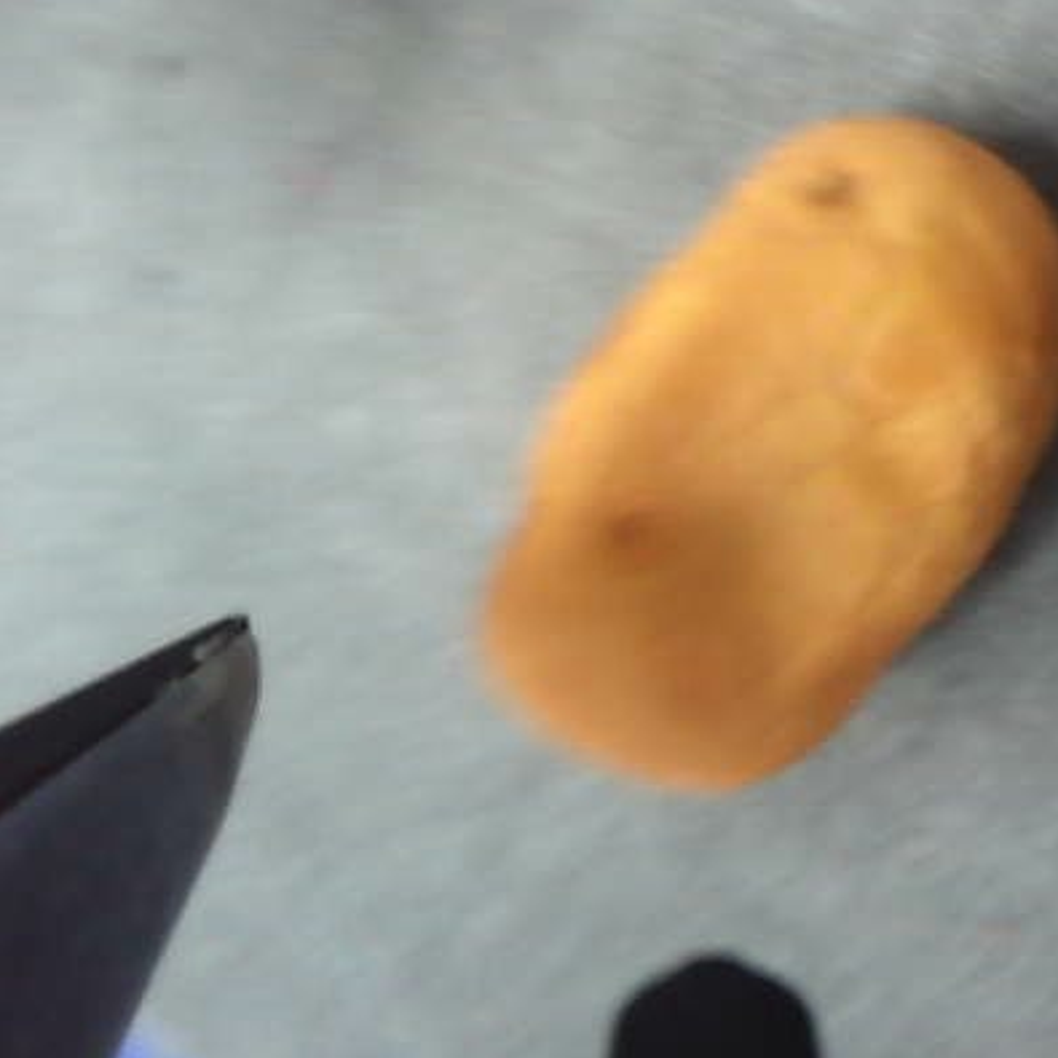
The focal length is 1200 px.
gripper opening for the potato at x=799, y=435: 53 mm
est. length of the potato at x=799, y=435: 90 mm
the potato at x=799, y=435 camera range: 138 mm
